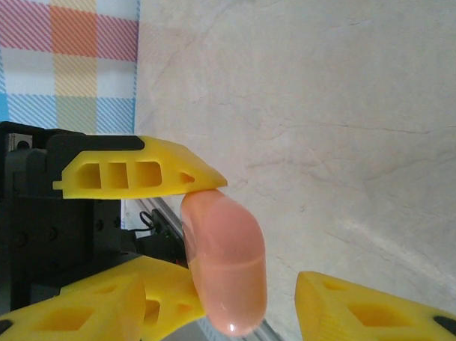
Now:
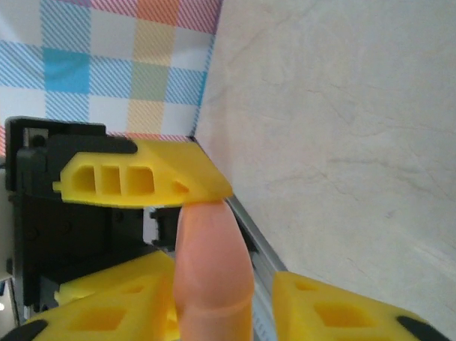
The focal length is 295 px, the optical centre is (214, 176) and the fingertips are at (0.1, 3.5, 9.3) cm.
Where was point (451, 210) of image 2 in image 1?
[346, 195]
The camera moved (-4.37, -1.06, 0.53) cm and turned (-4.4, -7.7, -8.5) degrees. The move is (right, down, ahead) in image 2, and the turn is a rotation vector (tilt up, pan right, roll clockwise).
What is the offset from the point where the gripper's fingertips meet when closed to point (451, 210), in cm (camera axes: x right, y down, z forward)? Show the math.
In image 1: (346, 195)
Lens distortion: small
With the camera's turn undone = (346, 195) rotated by (4.4, 7.7, 8.5) degrees = (393, 197)
Disparity in x = 393 − 451 = -58 px
Pixels from centre = 393 − 214 = 179 px
Depth = (focal length × move right − pixels from centre × move ahead) ÷ disparity = (295 × (-4.37) − 179 × 0.53) ÷ (-58) = (-1289.15 − 94.87) ÷ (-58) = -1384.02 ÷ (-58) = 23.9 cm
Right of the camera ≈ 19.4 cm
Down from the camera ≈ 2.8 cm
From the fingertips = (right, down, depth) − fingertips = (19.4, 2.8, 23.9) − (0.1, 3.5, 9.3) = (19.3, -0.7, 14.6) cm
Between the fingers? no
